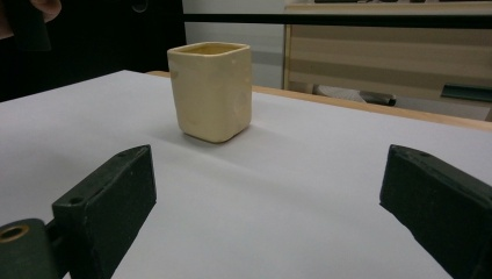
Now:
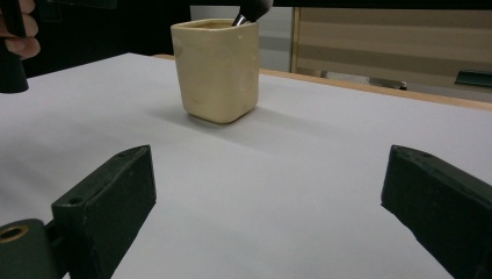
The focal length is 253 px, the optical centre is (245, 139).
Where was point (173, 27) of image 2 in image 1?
[169, 51]
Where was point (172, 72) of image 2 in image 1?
[167, 91]
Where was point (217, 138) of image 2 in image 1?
[212, 158]
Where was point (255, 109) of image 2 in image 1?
[249, 128]
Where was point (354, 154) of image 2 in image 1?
[343, 171]
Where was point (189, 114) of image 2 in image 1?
[185, 133]
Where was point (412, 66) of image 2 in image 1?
[400, 80]
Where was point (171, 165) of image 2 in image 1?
[167, 185]
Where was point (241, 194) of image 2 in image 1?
[236, 214]
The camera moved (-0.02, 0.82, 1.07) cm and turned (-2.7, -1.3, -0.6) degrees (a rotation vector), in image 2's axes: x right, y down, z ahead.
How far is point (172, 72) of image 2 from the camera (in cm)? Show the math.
Match in image 1: (167, 91)
Lens distortion: small
Without the rotation = (167, 91) rotated by (2.7, 1.3, 0.6) degrees = (173, 78)
Disparity in y = 78 - 72 = 6 px, too small to triangulate
Estimated depth ≈ 50.6 cm
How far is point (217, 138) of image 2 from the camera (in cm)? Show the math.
Match in image 1: (212, 158)
Lens distortion: small
Without the rotation = (212, 158) rotated by (2.7, 1.3, 0.6) degrees = (218, 146)
Disparity in y = 146 - 138 = 8 px, too small to triangulate
Estimated depth ≈ 28.4 cm
